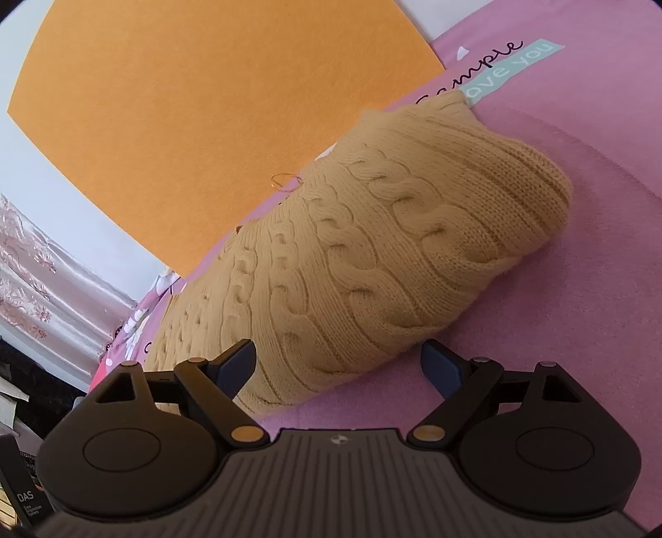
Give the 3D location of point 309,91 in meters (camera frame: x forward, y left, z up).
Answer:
(0.354, 0.038, 0.231)

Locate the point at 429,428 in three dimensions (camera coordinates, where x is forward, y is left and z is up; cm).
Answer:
(5.9, -2.0, -3.4)

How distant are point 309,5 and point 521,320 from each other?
1.310 feet

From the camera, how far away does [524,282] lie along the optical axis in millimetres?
132

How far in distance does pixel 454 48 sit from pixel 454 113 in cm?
23.0

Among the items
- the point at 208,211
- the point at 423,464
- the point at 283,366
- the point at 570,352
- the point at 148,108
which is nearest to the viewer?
the point at 423,464

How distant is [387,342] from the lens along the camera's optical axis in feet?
0.462

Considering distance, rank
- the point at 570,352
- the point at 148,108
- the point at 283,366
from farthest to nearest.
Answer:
the point at 148,108, the point at 283,366, the point at 570,352

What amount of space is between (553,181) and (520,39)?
31.0 cm

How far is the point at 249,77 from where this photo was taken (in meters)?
0.337

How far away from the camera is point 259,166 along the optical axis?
42.1cm

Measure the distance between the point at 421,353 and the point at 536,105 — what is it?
21.3 centimetres

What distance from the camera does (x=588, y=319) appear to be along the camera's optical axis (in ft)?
0.327

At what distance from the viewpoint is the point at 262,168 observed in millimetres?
424

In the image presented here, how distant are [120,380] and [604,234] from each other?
20.4 centimetres

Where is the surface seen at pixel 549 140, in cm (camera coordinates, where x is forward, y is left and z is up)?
(16.0, -14.2, 8.7)

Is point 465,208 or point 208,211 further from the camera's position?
point 208,211

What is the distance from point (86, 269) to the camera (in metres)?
0.629

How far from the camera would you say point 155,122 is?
362 millimetres

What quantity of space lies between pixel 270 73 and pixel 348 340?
0.357 meters

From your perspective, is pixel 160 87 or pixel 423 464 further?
pixel 160 87

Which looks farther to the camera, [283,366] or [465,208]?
[283,366]

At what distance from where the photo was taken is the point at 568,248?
4.80 inches
